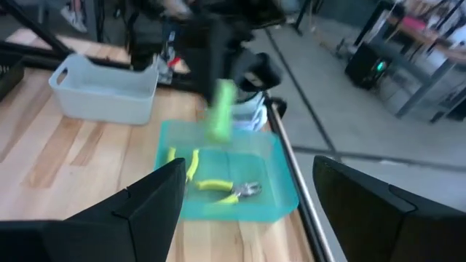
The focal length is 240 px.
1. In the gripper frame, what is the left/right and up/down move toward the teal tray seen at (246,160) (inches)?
You'd move 0.9 in right and 7.9 in down.
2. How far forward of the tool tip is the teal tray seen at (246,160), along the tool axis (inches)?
Roughly 15.3 in ahead of the tips.
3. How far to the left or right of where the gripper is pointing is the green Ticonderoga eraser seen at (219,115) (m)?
From here, 0.020 m left.
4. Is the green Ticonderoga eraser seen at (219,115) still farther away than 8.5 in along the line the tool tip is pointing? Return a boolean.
false
